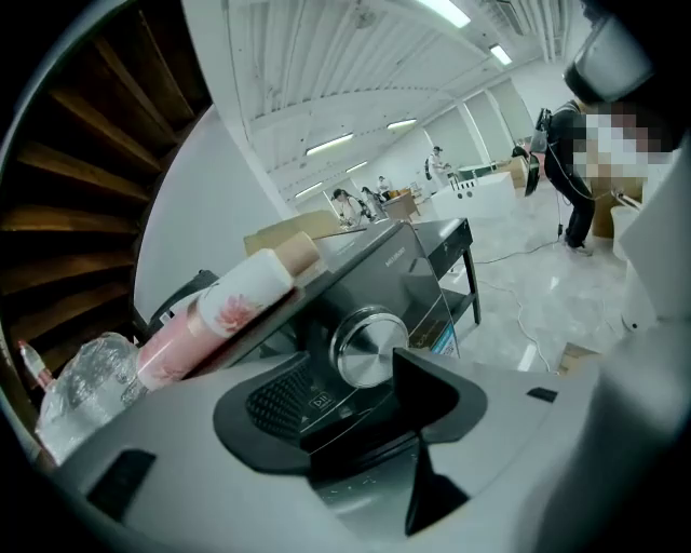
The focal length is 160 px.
Depth of the spot at (474, 221) from the viewer? Round it.
=> About 230 cm.
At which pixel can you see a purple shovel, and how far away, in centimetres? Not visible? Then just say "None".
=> None
